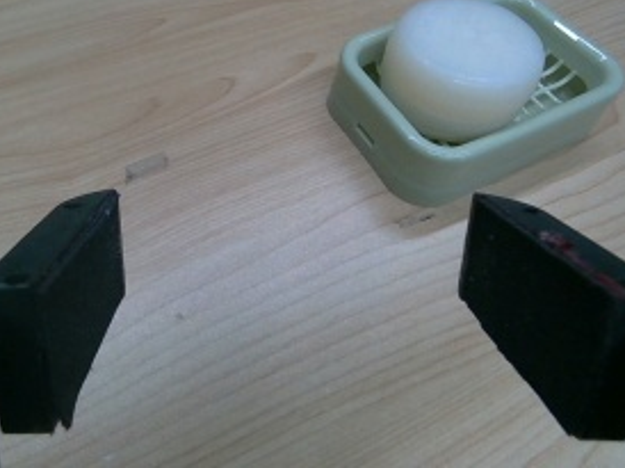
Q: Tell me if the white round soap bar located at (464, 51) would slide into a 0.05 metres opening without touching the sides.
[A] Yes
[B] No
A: [B] No
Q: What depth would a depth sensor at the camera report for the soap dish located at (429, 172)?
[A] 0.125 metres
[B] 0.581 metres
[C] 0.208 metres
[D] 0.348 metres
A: [C] 0.208 metres
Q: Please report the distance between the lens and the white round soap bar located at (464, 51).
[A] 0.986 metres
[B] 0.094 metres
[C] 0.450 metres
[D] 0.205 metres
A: [D] 0.205 metres
